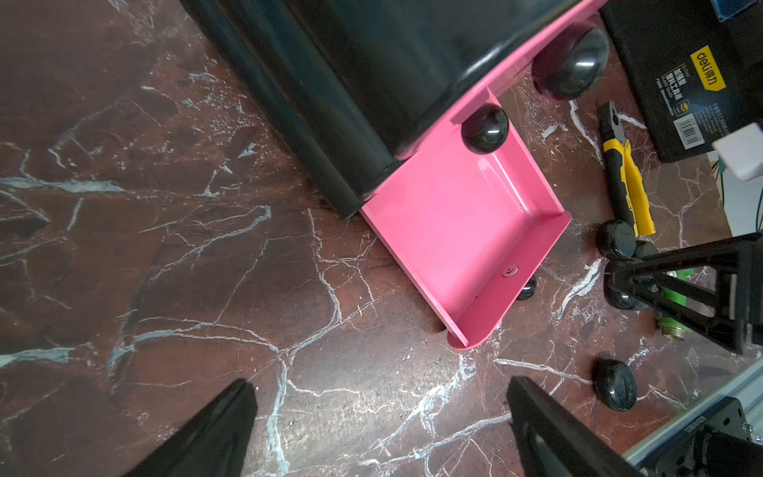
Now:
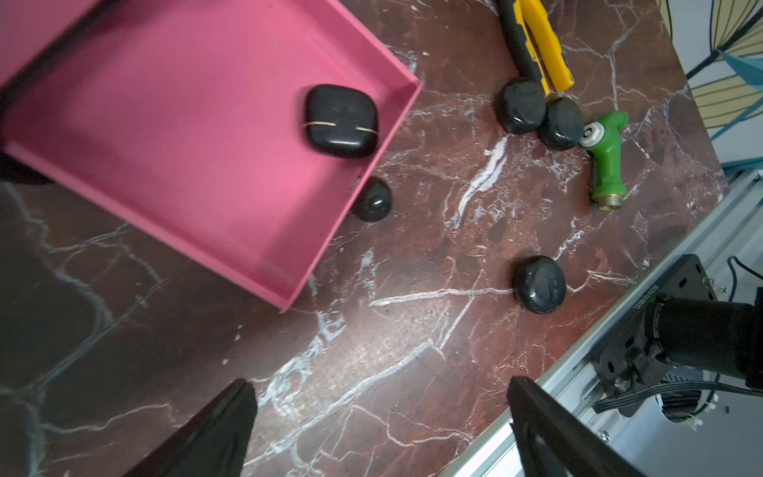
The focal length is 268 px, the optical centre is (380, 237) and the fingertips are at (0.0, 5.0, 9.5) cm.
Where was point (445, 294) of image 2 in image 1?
[544, 370]
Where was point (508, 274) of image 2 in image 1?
[590, 368]
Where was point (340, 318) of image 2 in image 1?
[473, 364]
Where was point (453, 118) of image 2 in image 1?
[567, 235]
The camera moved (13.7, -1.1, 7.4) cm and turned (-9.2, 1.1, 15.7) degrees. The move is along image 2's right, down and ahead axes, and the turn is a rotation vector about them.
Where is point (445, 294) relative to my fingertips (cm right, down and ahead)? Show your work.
In image 1: (544, 370)
Lens distortion: small
With the camera's turn undone = (544, 370) rotated by (9.2, -1.1, -15.7) degrees = (551, 275)
Shift in x = 551 - 445 = 106 px
Pixels from centre = 551 - 380 = 171 px
Depth = (focal length × move right - pixels from centre × move ahead) / shift = (268 × 13.7 - 171 × 7.4) / 106 = (3671.6 - 1265.4) / 106 = 2406.2 / 106 = 22.7 cm
Right of the camera ≈ 5.5 cm
Down from the camera ≈ 4.6 cm
Offset = (right, down, depth) - fingertips = (5.5, 4.6, 22.7) - (0.0, 5.0, 9.5) = (5.5, -0.4, 13.2) cm
Between the fingers? no
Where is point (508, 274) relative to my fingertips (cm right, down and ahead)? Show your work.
In image 1: (590, 368)
Lens distortion: small
With the camera's turn undone = (590, 368) rotated by (9.2, -1.1, -15.7) degrees = (593, 261)
Shift in x = 593 - 508 = 85 px
Pixels from centre = 593 - 380 = 213 px
Depth = (focal length × move right - pixels from centre × move ahead) / shift = (268 × 13.7 - 213 × 7.4) / 85 = (3671.6 - 1576.2) / 85 = 2095.4 / 85 = 24.7 cm
Right of the camera ≈ 11.7 cm
Down from the camera ≈ 3.2 cm
Offset = (right, down, depth) - fingertips = (11.7, 3.2, 24.7) - (0.0, 5.0, 9.5) = (11.7, -1.8, 15.2) cm
Between the fingers? no
